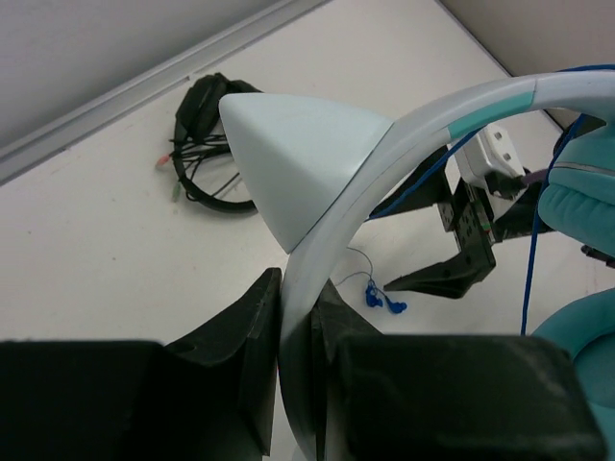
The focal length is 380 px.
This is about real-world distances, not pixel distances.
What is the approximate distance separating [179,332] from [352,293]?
0.237 metres

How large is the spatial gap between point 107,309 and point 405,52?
2.065 feet

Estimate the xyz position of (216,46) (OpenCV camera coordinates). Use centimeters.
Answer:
(-15.2, -30.8, 60.8)

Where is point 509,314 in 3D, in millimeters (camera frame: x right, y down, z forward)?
(306, 121, 572)

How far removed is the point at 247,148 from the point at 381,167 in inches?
1.63

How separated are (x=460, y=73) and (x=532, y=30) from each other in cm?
16.3

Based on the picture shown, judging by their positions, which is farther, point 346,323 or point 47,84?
point 47,84

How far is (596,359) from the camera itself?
146 mm

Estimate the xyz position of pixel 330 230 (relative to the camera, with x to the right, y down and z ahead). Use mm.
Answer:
(5, -1, 104)

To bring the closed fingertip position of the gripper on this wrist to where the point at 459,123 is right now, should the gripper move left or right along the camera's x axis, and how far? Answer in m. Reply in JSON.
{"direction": "right", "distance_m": 0.045}

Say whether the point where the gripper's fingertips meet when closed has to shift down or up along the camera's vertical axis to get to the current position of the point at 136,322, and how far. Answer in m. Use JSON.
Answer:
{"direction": "down", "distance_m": 0.092}

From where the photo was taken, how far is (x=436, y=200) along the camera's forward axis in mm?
410

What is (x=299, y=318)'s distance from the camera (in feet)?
0.351

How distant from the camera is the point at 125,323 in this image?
46.5 centimetres

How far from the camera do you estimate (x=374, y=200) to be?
103 mm

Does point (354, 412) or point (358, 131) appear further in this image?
point (358, 131)

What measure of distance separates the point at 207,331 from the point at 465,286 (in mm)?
312

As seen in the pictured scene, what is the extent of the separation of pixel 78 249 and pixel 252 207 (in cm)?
22.7

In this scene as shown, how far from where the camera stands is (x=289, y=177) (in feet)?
0.353

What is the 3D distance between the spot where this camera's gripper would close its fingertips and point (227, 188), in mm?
411

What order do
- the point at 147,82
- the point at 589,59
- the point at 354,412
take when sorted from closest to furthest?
the point at 354,412, the point at 147,82, the point at 589,59

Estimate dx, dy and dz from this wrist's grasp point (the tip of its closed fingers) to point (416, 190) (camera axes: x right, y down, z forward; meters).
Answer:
(0.116, -0.063, 0.241)

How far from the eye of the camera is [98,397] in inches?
1.24

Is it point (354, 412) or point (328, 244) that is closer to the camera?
point (354, 412)

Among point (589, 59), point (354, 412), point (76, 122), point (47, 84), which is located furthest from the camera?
point (589, 59)

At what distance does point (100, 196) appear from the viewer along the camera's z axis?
49.8cm

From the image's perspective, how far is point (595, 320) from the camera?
15.2 cm
